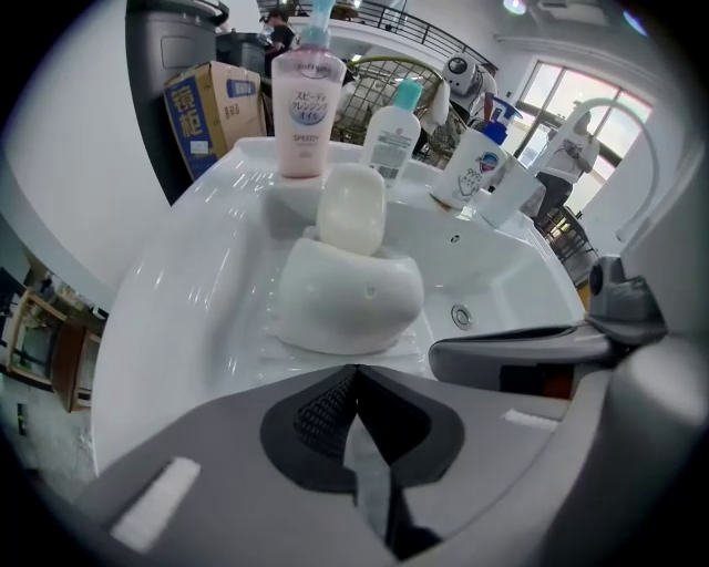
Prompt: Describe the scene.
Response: A gripper is over a glossy white sink, with a white bar of soap resting on a white holder in front of it. Several toiletry bottles stand along the sink's back edge. Behind it are a cardboard box, dark bins, a wire basket, a person near a bright window and an upper level with a railing.

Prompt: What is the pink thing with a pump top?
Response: A bottle of cleansing oil

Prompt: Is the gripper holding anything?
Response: No, the gripper doesn't appear to be holding anything.

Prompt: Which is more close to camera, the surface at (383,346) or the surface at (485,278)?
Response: The surface at (383,346).

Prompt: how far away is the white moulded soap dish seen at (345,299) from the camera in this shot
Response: 0.089 m.

